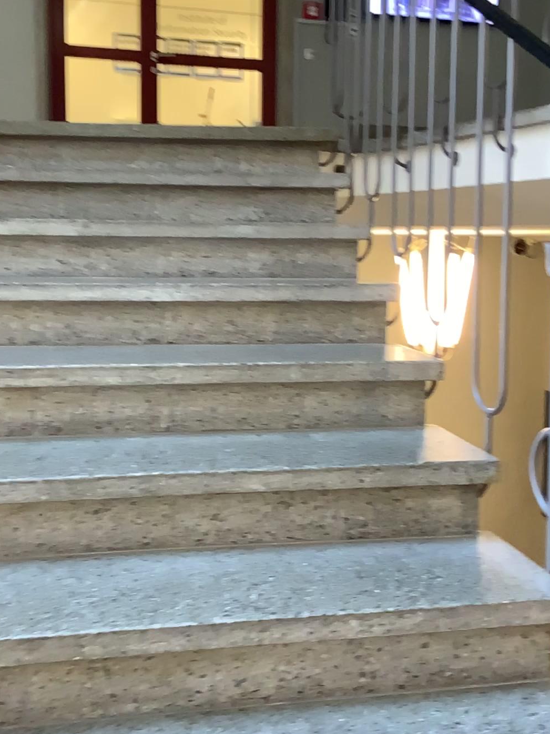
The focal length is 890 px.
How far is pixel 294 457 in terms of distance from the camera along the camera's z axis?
1.91 metres

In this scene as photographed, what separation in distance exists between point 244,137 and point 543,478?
1872mm

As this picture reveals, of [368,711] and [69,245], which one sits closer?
[368,711]

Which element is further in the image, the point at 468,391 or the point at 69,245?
the point at 69,245

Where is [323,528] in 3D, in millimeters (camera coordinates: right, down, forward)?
(98, 327, 1834)

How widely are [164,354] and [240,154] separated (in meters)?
1.16

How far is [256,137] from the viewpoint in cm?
317

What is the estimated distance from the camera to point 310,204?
2.81 metres

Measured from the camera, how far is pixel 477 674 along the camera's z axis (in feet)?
5.28

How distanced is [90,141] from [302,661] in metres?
2.09

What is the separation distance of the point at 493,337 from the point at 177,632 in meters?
0.90

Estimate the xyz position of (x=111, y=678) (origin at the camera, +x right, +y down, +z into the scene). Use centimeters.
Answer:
(-27, 51, 148)

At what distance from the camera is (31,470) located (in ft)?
5.84

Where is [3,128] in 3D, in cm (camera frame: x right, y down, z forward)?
(-98, -85, 312)

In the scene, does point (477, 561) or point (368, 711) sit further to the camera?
point (477, 561)

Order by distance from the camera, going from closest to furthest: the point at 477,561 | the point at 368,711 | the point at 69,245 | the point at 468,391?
the point at 368,711 → the point at 477,561 → the point at 468,391 → the point at 69,245

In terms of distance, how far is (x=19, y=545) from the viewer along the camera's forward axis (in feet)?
5.57

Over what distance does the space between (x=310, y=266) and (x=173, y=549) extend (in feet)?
3.50

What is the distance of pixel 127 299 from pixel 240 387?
0.45 metres

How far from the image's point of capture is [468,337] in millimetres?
2042

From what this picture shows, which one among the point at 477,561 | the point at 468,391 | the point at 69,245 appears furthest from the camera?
the point at 69,245

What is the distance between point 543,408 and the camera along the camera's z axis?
5.75 ft

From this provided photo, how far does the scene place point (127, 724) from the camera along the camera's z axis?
1466 mm
